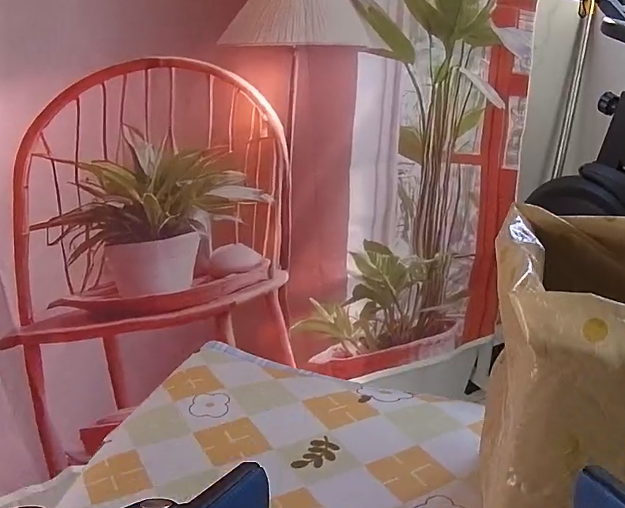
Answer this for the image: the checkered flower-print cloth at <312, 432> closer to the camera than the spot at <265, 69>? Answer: yes
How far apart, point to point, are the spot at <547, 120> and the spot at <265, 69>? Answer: 1.026 metres
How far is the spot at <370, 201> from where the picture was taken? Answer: 0.980 metres
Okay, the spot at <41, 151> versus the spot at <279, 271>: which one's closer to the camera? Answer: the spot at <41, 151>
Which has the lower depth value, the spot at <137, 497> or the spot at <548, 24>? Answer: the spot at <137, 497>
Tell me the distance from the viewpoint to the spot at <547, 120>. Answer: 1.539 metres
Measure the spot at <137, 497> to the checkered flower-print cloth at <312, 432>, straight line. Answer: 0.166 metres
